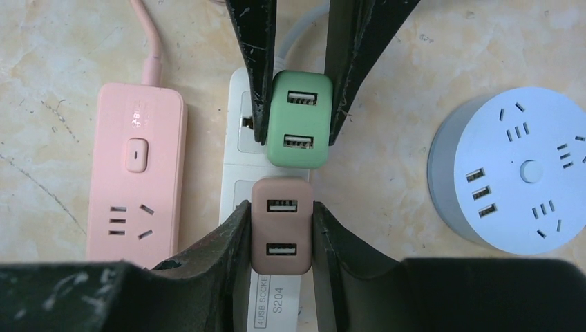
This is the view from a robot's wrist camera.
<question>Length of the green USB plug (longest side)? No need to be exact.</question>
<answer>I'd guess 4 cm.</answer>
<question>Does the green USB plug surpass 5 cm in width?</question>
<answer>No</answer>
